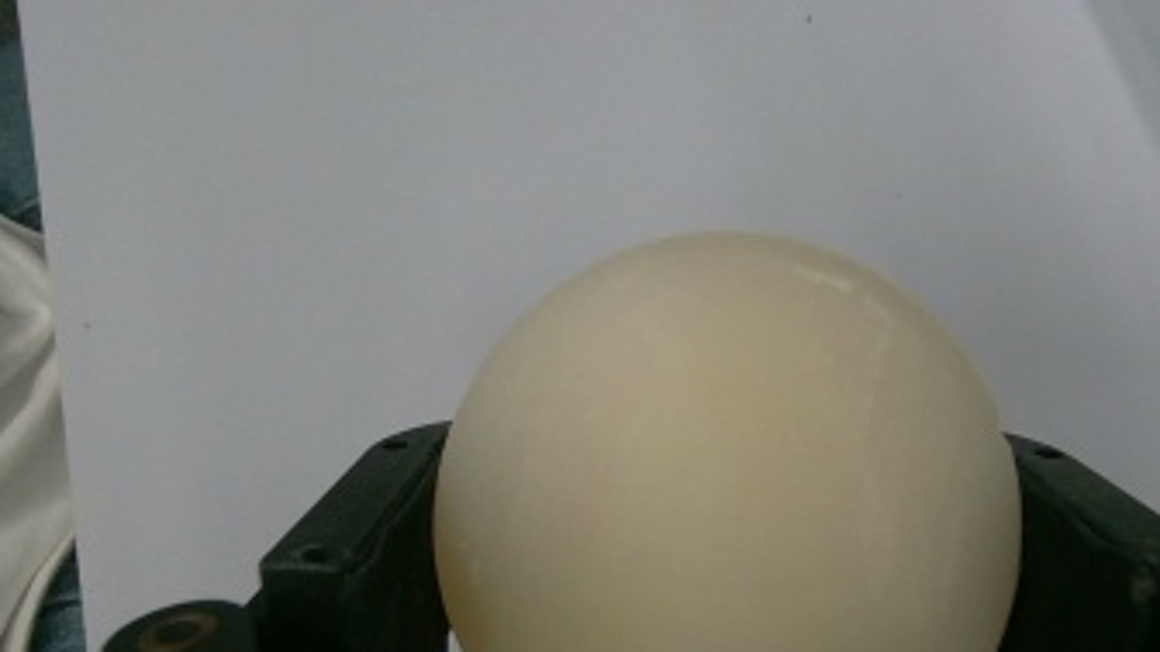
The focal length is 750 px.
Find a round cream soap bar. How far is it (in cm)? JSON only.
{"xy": [730, 522], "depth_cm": 6.1}
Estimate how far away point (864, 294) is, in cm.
7.1
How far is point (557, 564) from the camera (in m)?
0.06
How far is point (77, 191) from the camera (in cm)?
15.1
